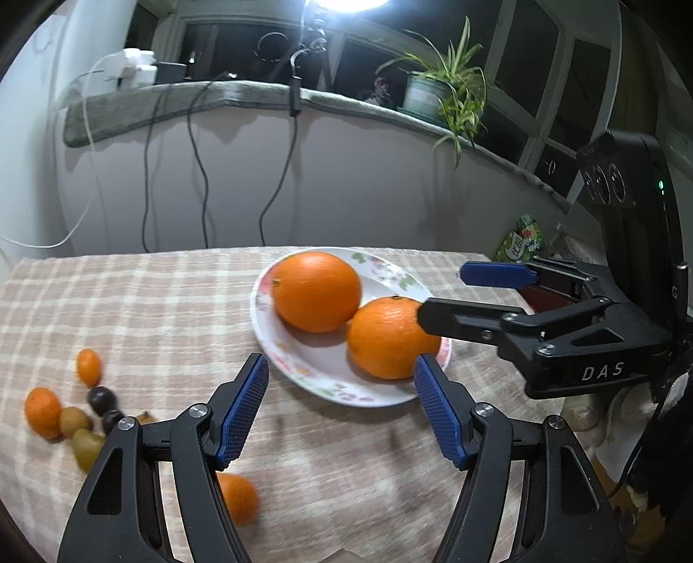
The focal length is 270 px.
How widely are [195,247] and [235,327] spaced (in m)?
0.331

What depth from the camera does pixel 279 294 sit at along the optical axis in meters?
0.195

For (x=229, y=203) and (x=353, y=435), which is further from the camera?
(x=229, y=203)

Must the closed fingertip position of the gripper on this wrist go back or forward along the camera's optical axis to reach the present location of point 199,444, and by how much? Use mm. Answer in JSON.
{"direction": "back", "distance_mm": 72}

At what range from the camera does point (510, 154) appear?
1.461 m

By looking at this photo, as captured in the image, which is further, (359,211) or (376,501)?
(359,211)

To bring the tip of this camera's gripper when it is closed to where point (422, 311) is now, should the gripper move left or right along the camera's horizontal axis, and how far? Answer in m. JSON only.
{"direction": "right", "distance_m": 0.041}

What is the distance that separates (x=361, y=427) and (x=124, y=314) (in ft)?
0.756

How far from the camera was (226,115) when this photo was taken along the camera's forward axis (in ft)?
1.064

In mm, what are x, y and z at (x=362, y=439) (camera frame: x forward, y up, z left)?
(170, -110, -15)

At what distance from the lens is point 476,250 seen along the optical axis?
762 mm

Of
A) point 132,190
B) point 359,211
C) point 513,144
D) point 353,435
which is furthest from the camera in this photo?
point 513,144

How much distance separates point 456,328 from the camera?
4.56 inches

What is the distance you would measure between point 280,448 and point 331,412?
4.8 cm

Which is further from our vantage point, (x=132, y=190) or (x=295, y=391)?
(x=132, y=190)

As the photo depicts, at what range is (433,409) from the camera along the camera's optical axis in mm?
89

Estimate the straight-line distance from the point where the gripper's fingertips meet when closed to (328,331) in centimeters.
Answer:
10.4

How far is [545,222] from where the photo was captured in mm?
795

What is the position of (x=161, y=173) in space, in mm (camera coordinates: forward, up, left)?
(343, 194, 303)

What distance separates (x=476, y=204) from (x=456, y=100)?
0.334 meters

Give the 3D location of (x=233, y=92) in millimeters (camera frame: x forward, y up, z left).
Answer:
(293, 290, 161)

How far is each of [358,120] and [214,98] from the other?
246 millimetres

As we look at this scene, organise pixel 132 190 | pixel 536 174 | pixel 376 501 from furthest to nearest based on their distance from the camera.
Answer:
pixel 536 174 → pixel 132 190 → pixel 376 501

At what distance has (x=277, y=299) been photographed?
0.647 feet

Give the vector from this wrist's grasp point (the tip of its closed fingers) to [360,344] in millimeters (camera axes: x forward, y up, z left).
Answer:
(54, -5, -13)

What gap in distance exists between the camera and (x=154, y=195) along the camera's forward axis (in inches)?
14.24

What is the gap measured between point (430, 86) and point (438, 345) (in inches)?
21.51
